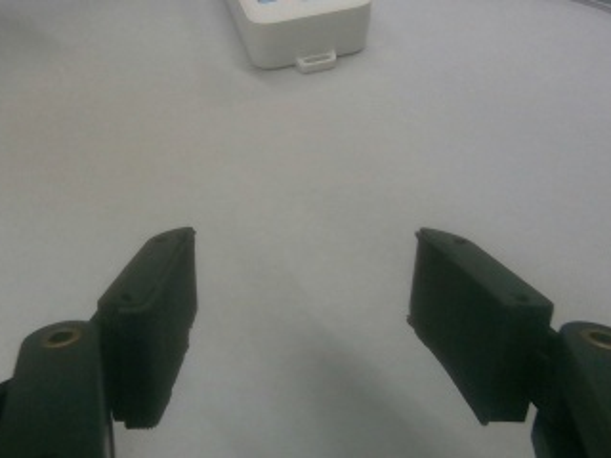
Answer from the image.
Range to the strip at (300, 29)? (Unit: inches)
8.6 inches.
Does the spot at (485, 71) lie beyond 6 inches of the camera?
Yep.
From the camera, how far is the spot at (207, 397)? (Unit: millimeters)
127 millimeters.
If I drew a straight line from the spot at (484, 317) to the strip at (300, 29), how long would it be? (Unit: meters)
0.190 meters.
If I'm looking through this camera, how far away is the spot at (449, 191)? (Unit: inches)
7.1 inches.
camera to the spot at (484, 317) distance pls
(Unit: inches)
3.0 inches.
